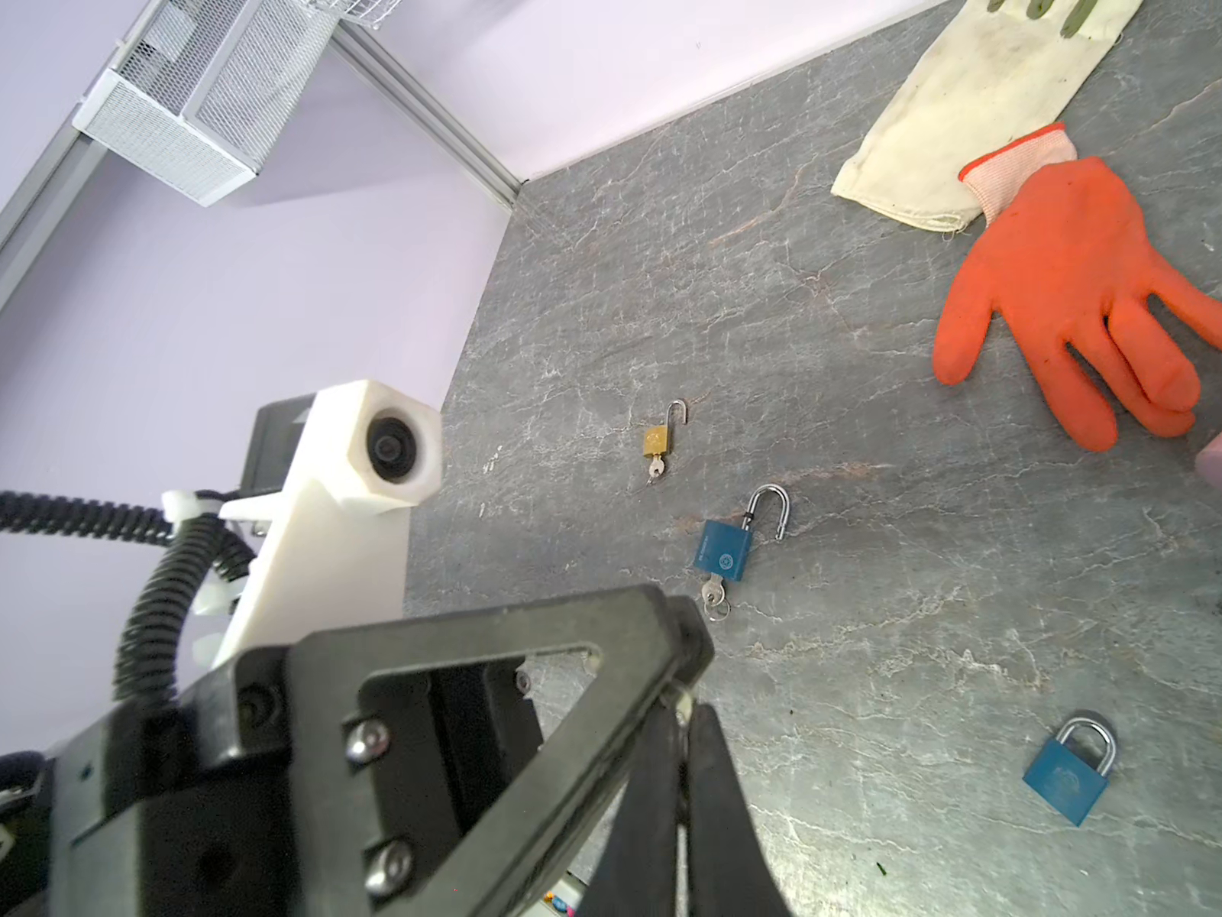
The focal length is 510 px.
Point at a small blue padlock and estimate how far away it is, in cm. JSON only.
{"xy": [1061, 775], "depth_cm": 23.8}
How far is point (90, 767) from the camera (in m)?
0.088
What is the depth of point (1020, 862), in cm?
24.4
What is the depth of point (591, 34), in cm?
60.0
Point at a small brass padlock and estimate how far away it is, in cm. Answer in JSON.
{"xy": [658, 437], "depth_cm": 45.4}
